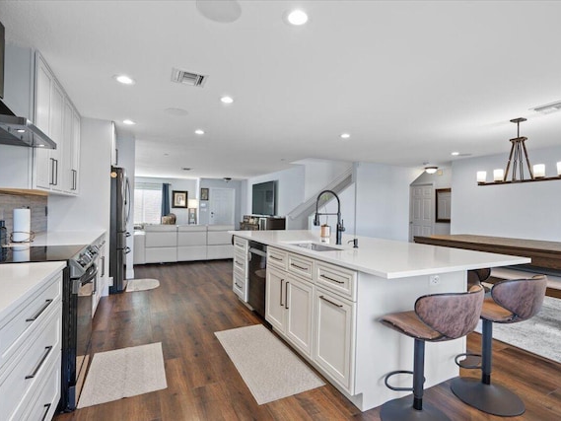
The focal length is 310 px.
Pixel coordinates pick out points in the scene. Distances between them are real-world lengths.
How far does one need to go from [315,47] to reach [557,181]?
5.40 meters

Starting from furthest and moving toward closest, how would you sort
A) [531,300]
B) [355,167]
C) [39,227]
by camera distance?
[355,167], [39,227], [531,300]

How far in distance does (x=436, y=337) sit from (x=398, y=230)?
6.55 metres

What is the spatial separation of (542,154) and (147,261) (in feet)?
25.1

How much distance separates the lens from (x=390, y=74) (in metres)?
2.51

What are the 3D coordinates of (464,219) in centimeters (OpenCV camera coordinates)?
(399, 19, 661)

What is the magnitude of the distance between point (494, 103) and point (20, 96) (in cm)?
411

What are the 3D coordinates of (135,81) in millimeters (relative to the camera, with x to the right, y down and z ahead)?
(-1272, -1138, 2786)

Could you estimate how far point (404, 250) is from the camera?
2.53 meters

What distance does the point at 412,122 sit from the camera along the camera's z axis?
386 centimetres

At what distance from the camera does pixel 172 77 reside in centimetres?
268

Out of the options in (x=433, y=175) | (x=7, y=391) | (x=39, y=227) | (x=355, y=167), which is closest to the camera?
(x=7, y=391)

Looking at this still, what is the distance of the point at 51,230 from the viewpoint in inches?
153

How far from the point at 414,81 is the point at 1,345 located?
3.03 meters

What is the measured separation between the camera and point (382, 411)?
6.24 feet

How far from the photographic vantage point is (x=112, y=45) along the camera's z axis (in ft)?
7.12

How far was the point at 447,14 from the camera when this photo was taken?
1718mm

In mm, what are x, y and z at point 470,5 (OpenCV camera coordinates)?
(1018, -1094, 1636)

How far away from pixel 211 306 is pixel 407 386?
8.28ft

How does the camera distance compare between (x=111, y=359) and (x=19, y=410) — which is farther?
(x=111, y=359)

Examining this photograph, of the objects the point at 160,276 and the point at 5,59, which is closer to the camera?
the point at 5,59

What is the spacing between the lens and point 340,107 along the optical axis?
3.37 metres

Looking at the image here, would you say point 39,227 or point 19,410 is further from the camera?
point 39,227
